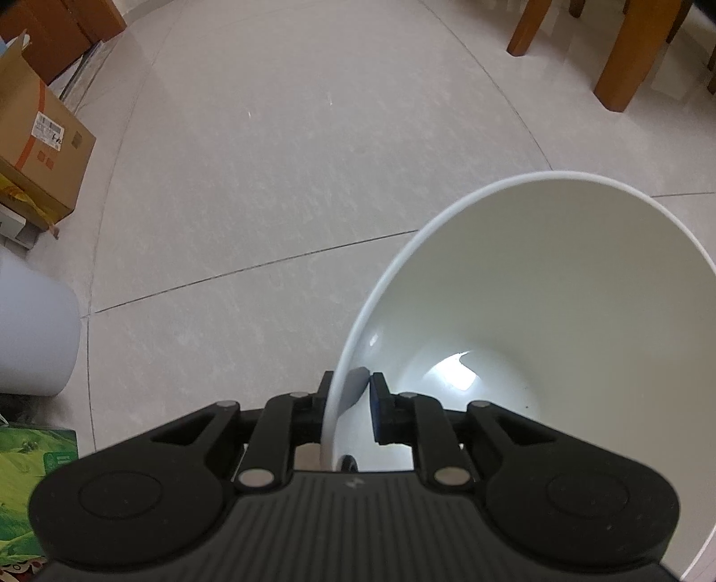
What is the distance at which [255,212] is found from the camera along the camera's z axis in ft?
1.318

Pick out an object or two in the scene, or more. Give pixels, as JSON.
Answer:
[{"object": "white bin", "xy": [536, 278]}]

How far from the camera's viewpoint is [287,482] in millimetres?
61

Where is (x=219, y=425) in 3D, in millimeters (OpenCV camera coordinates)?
(-38, 34, 83)

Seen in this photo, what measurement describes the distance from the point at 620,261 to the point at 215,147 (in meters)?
0.525

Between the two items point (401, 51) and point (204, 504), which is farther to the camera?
point (401, 51)

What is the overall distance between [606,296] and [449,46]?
1.912 feet

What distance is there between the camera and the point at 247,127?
0.453 m

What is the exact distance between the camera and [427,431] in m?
0.082

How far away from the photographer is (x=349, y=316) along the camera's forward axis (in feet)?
1.156

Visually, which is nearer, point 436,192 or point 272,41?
point 436,192

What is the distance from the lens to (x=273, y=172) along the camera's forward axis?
1.372ft

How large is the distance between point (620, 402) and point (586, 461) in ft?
0.574

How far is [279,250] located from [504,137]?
35.2 centimetres

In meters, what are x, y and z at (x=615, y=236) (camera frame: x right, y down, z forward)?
(0.145, -0.037, 0.146)

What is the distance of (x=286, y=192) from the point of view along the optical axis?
40.6 centimetres

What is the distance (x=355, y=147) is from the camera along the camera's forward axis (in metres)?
0.418

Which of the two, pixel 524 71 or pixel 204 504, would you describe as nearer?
pixel 204 504
